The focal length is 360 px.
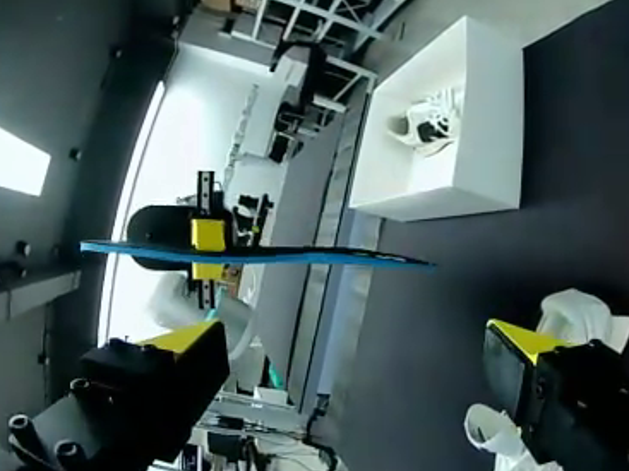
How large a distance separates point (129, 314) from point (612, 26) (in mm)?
5283

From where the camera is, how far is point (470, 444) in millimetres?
466

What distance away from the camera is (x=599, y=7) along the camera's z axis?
1.105 ft

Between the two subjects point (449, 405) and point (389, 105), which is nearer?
point (449, 405)

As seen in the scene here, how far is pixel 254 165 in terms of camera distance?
4.07 m

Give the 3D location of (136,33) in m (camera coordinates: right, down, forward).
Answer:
(-2.661, -2.765, 4.108)

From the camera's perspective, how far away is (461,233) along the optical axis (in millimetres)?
618

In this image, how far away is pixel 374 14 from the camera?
11.936 feet

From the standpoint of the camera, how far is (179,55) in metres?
4.51

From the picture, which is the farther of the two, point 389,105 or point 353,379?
point 353,379

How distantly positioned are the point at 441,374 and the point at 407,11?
3695mm

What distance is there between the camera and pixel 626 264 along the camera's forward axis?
296mm

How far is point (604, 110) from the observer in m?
0.34

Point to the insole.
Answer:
(281,257)

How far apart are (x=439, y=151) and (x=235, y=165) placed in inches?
140.76

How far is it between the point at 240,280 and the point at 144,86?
9.633ft

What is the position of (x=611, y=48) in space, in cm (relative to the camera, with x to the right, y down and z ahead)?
(41.3, -25.4, 32.5)

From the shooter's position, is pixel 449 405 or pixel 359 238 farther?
pixel 359 238
